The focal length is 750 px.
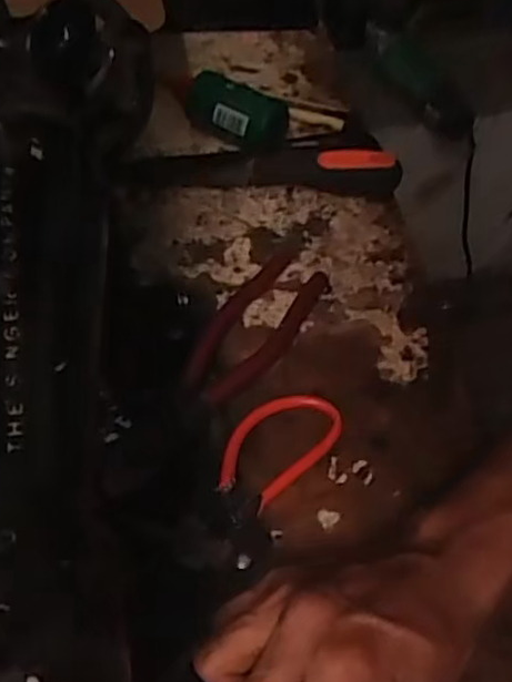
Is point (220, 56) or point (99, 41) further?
point (220, 56)

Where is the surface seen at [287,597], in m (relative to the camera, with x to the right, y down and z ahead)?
(0.014, 0.113, 0.329)

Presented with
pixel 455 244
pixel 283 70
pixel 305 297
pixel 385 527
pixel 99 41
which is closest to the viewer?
pixel 99 41

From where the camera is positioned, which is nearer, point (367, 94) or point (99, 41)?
point (99, 41)

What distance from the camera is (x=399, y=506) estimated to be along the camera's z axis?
1.360 feet

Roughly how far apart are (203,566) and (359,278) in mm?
225

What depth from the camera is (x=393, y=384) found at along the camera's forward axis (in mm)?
467

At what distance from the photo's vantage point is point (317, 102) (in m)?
0.618

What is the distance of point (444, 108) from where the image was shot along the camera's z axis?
1.231m

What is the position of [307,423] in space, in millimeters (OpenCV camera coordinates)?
(30, 49, 446)

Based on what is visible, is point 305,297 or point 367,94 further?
point 367,94

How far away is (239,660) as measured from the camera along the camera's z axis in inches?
12.79

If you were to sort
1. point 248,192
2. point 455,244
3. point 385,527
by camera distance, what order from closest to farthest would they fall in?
1. point 385,527
2. point 248,192
3. point 455,244

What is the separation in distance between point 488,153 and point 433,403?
37.78 inches

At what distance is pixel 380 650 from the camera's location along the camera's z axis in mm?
304

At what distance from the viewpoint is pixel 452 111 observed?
1229 millimetres

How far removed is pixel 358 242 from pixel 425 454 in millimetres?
170

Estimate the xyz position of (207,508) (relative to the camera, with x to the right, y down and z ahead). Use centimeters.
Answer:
(-2.7, 9.4, 41.4)

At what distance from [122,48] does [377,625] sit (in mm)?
289

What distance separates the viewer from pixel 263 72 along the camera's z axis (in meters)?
0.649

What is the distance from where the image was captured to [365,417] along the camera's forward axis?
0.453 m

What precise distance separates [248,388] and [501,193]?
1088 mm

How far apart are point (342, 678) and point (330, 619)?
0.075 feet
